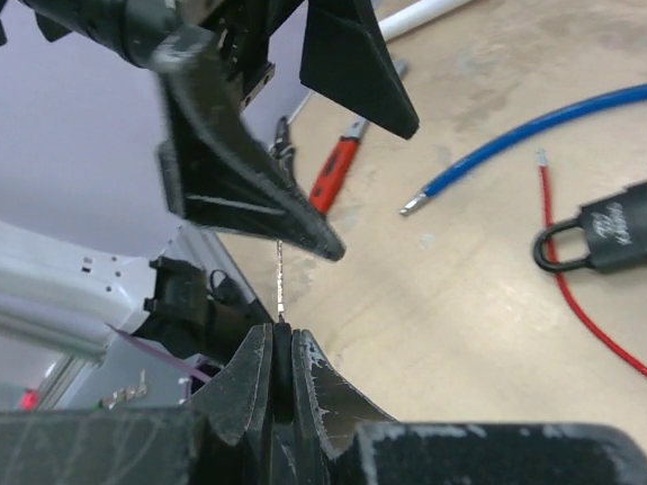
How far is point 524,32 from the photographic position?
0.509 metres

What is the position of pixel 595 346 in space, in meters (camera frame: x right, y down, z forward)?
(0.188, 0.072, 0.348)

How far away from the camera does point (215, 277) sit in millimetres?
678

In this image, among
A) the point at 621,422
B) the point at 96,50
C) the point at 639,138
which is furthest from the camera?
the point at 96,50

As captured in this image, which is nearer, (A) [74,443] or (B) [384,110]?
(A) [74,443]

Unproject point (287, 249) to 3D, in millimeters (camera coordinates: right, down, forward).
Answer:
(-46, 9, 612)

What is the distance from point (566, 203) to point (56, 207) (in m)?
0.649

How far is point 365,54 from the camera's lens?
257mm

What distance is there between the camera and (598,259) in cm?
34.9

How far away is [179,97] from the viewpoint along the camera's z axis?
0.163 m

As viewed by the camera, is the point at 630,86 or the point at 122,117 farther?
the point at 122,117

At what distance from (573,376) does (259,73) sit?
291mm

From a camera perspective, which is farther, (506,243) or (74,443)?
(506,243)

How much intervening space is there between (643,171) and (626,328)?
0.121 metres

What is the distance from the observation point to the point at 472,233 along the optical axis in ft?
1.474

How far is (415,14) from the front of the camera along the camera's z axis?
602mm

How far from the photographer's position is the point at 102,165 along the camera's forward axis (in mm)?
695

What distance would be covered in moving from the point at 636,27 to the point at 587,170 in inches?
5.40

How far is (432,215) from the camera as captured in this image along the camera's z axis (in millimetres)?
488

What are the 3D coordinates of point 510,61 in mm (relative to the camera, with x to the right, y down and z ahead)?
(186, -181, 506)

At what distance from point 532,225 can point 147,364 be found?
1.799ft

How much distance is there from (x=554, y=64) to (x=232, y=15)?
0.366 m

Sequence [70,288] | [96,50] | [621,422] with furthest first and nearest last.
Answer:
[96,50] > [70,288] > [621,422]
